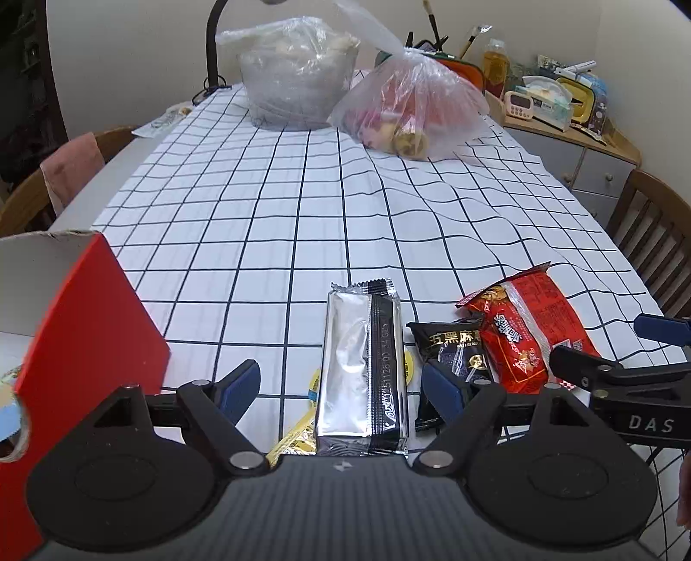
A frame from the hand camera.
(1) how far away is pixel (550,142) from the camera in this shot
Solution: 23.6 in.
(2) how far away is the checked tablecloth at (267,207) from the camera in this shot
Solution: 13.0 in.
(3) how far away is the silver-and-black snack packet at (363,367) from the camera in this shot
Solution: 6.7 in.
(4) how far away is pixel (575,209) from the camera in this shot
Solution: 14.7 in.
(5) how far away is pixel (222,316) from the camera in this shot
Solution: 9.1 in.
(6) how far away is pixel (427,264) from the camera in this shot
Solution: 10.9 in.
